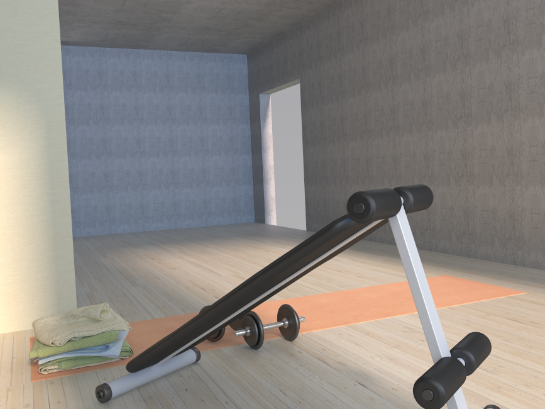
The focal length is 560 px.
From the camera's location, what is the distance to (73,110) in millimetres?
8121

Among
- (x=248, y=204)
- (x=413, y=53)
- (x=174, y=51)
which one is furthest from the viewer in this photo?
(x=248, y=204)

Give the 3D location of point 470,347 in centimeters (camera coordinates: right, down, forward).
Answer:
(55, 40, 155)

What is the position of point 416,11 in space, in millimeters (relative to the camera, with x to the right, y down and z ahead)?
(1352, -1809, 5186)

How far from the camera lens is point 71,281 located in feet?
10.5

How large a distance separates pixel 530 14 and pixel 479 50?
0.54 metres

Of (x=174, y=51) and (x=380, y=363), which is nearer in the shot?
(x=380, y=363)

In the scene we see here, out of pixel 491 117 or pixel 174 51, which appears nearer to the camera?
pixel 491 117

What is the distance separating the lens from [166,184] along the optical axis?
343 inches

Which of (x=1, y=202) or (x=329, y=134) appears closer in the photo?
(x=1, y=202)

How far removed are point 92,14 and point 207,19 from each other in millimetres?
1375

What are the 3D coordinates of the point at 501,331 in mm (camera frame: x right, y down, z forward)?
(1093, 606, 2646)

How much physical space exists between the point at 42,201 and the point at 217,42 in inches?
223

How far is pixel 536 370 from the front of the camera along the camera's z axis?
2.14m

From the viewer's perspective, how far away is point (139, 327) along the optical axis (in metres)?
3.04

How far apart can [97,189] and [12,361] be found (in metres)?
5.96

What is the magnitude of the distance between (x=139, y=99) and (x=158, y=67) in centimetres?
59

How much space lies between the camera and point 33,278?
10.2ft

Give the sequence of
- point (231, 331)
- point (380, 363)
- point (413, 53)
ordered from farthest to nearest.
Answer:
point (413, 53)
point (231, 331)
point (380, 363)

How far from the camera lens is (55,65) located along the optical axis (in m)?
3.13

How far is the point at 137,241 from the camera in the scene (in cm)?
718

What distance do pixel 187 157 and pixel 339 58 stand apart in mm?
3289

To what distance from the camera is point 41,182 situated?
312 centimetres
